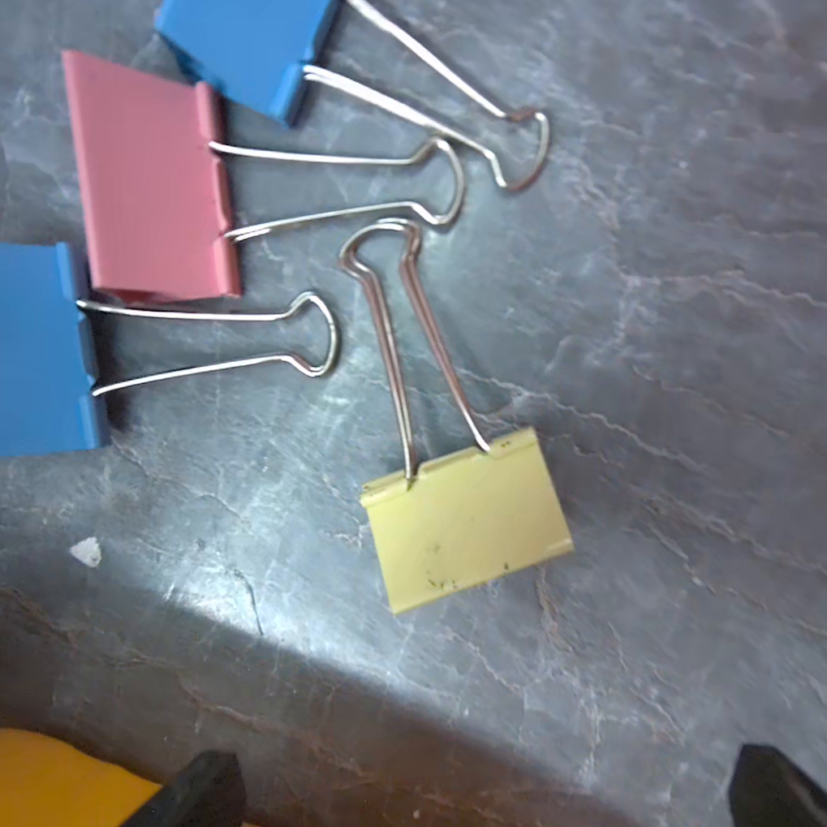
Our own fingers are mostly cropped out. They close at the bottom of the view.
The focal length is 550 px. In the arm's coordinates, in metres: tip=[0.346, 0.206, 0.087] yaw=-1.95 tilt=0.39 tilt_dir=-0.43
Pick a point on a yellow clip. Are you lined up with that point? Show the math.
Yellow clip: pixel (467, 521)
Spot straight below the gripper: (477, 630)
Error right in the picture ~ -0.002 m
Error up in the picture ~ 0.036 m
Picture right, in the arm's axes = (cos(yaw), sin(yaw)) = (cos(-1.95), sin(-1.95)) = (-0.370, -0.929)
Picture up, in the arm's axes = (-sin(yaw), cos(yaw)) = (0.929, -0.370)
Move = error right * picture right + error up * picture up = -0.002 * (-0.370, -0.929) + 0.036 * (0.929, -0.370) = (0.034, -0.011) m
New position = tip + move = (0.346, 0.206) + (0.034, -0.011) = (0.380, 0.195) m
Length of the move = sqrt(0.034**2 + (-0.011)**2) = 0.036 m
Lined up (within 0.02 m)? 0.036 >= 0.02, so no
